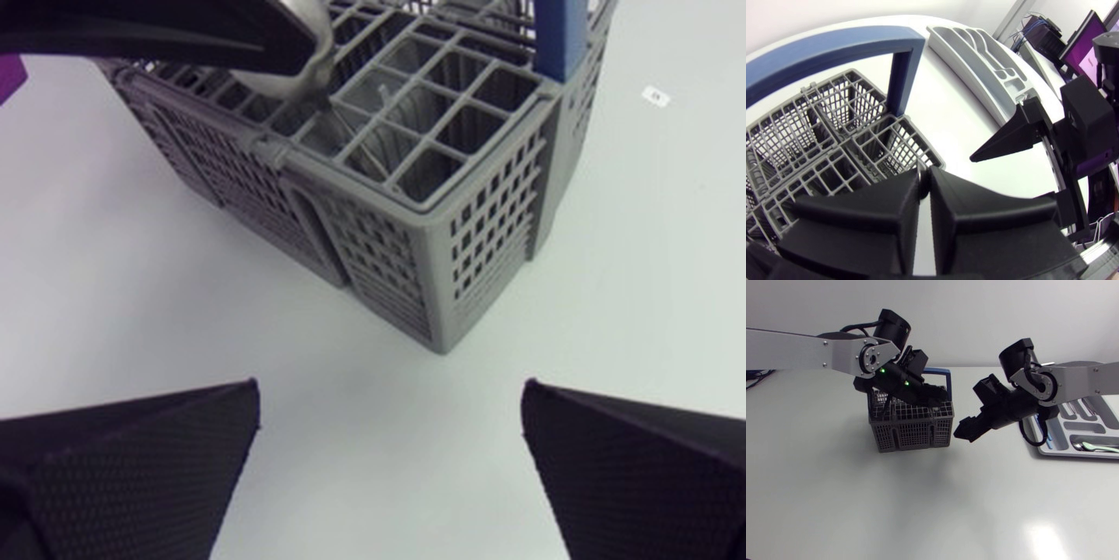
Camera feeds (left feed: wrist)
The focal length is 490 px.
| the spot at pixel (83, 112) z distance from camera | 15.2 inches |
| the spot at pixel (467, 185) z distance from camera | 4.8 inches |
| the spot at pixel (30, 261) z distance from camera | 12.3 inches |
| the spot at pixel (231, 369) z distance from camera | 9.5 inches |
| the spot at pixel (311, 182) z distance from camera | 5.9 inches |
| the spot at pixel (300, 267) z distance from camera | 10.3 inches |
